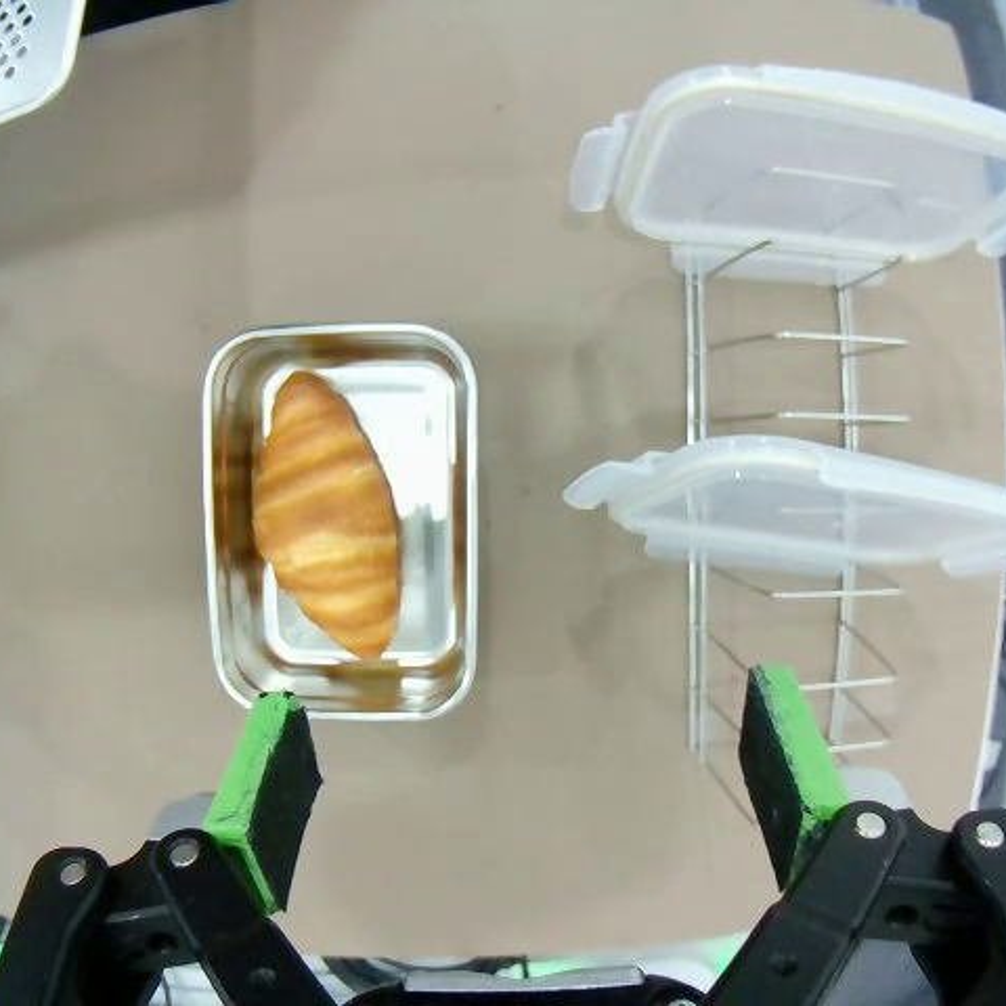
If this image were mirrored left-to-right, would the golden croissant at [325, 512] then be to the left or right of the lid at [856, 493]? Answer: Right.
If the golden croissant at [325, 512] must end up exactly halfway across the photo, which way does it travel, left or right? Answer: Right.
